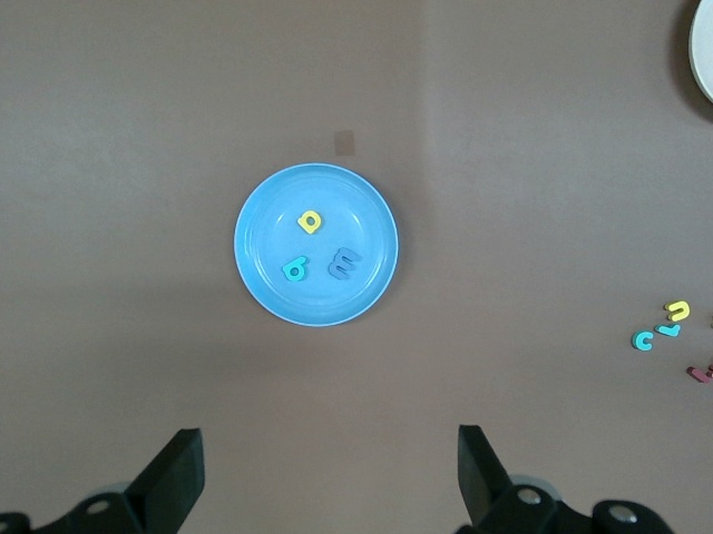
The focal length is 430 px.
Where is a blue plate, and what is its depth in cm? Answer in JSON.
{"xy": [315, 230], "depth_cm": 53.9}
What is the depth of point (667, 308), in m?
0.55
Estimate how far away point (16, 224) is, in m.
0.55
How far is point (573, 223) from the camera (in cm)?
53.8
